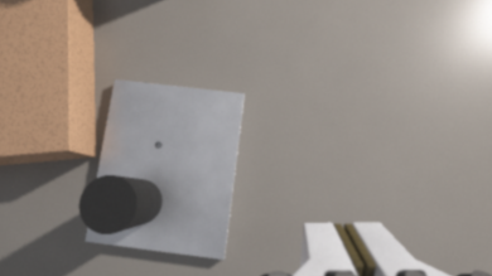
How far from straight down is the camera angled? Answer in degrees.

about 9°

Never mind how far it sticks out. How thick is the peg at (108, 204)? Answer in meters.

about 0.04 m

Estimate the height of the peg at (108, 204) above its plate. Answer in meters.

about 0.07 m

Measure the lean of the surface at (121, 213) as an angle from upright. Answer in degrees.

about 90°

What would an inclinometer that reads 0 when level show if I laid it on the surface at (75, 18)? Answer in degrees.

about 89°

